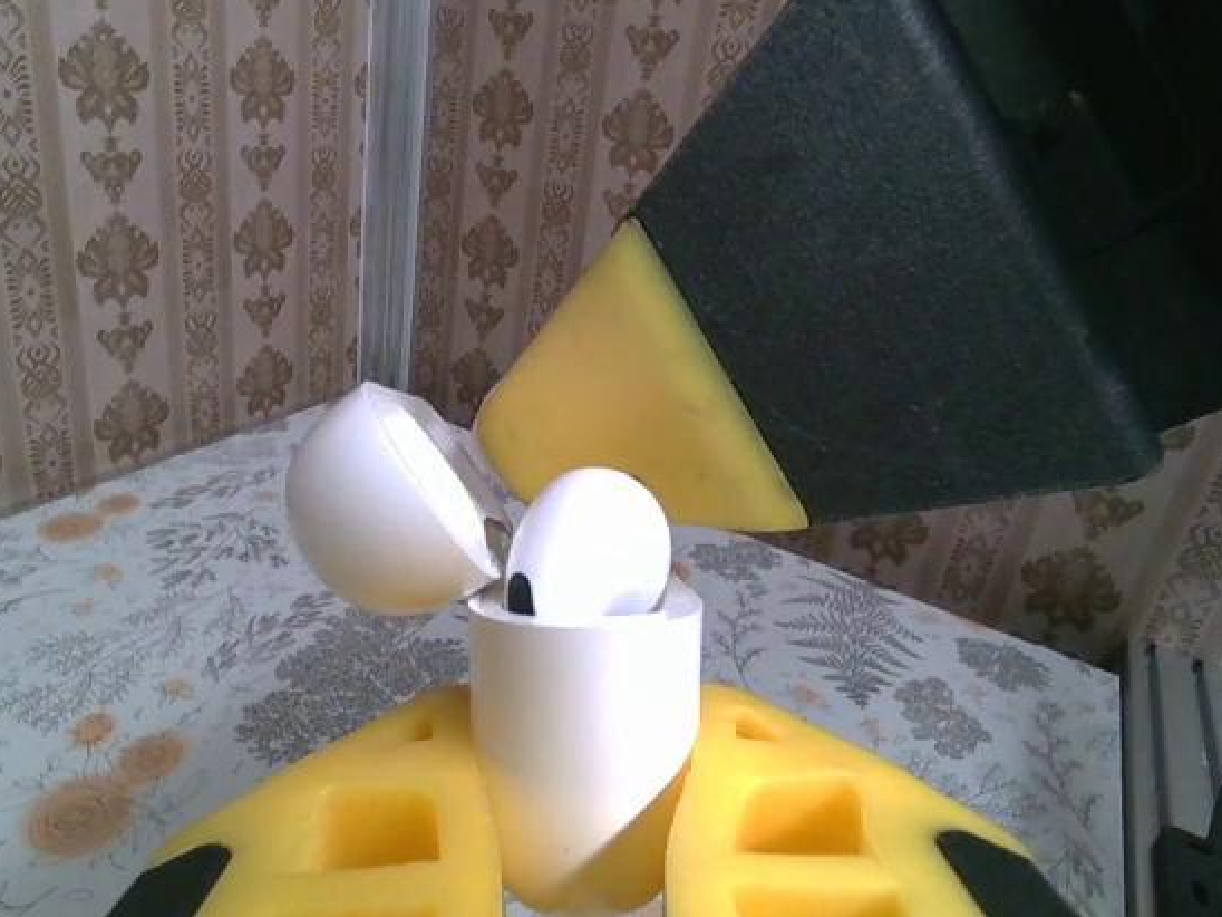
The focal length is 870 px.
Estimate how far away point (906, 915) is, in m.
0.054
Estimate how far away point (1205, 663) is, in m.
0.624
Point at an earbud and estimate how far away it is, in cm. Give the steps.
Pixel: (589, 554)
Edge pixels: (511, 545), (670, 545)
Size in pixels = 670 - 511 = 159 px
Physical size ~ 1.5 cm
Distance = focal length * physical size / size in pixels = 870 * 1.5 / 159 = 8.2 cm
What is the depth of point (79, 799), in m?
0.405
